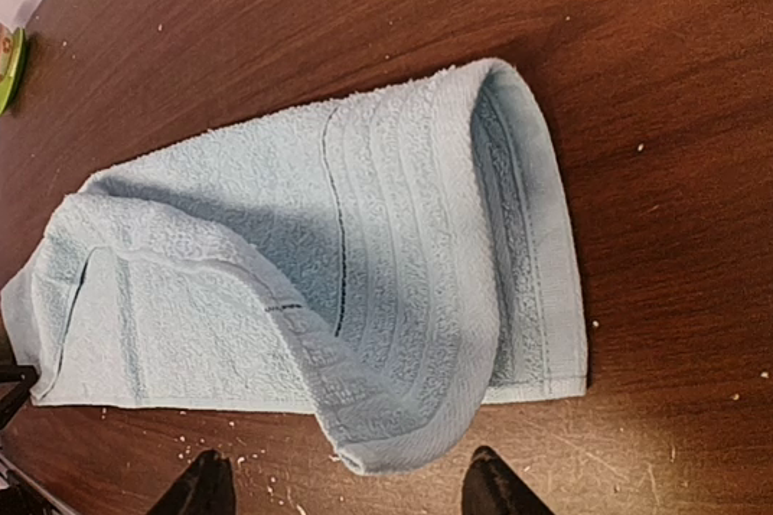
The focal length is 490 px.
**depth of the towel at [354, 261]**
20.0 cm

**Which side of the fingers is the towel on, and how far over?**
0.5 cm to the right

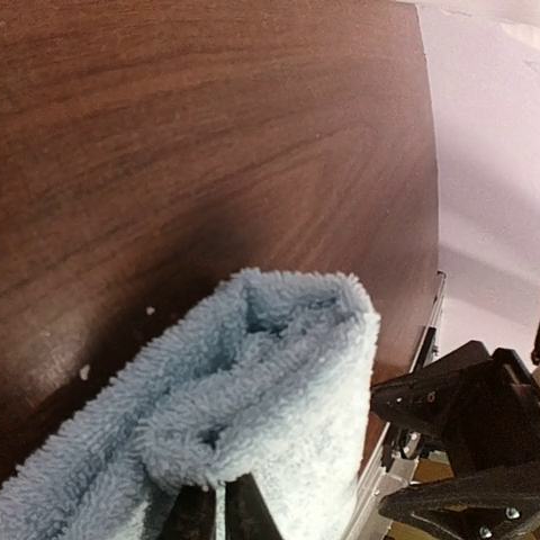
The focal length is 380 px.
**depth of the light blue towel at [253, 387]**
8.0 cm

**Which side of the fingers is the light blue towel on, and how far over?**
0.7 cm to the right

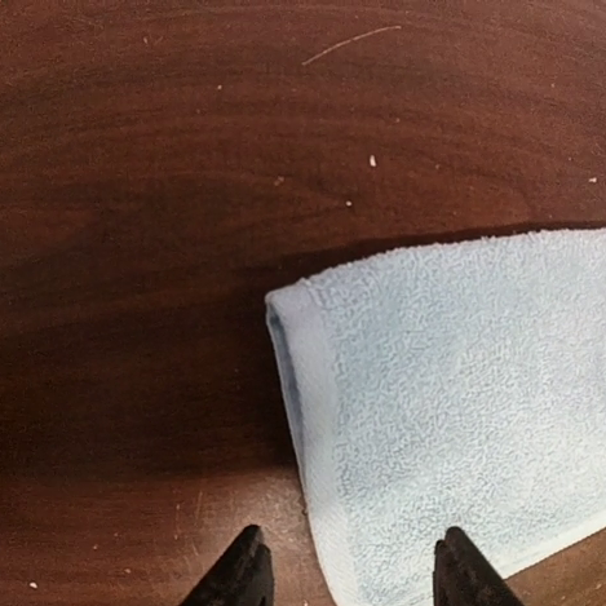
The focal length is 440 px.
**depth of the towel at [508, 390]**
17.4 cm

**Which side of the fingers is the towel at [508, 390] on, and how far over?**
6.6 cm to the right

